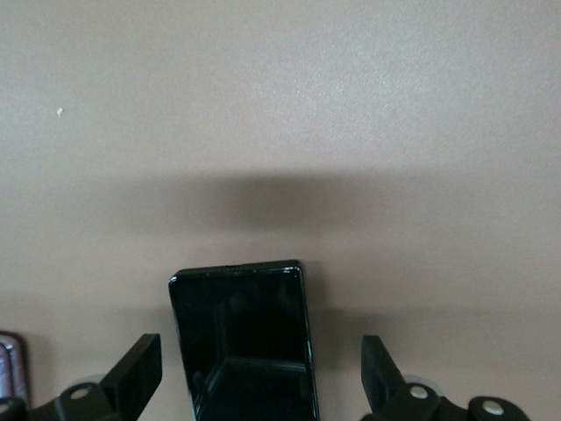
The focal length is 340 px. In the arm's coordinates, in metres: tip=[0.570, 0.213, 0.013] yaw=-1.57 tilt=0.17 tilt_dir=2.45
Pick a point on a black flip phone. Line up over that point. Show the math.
Black flip phone: at (240, 315)
Where the gripper would land: (264, 332)
Gap right in the picture ≈ -0.012 m
Gap up in the picture ≈ 0.009 m
Picture right, in the arm's axes = (cos(yaw), sin(yaw)) = (cos(-1.57), sin(-1.57)) = (0.001, -1.000)
Picture up, in the arm's axes = (-sin(yaw), cos(yaw)) = (1.000, 0.001)
Move = gap right × picture right + gap up × picture up = -0.012 × (0.001, -1.000) + 0.009 × (1.000, 0.001) = (0.009, 0.012) m
Target = tip + move = (0.570, 0.213) + (0.009, 0.012) = (0.579, 0.225) m
Length of the move = √(0.009² + 0.012²) = 0.015 m
Lined up already (within 0.02 m)? 0.015 < 0.02, so yes
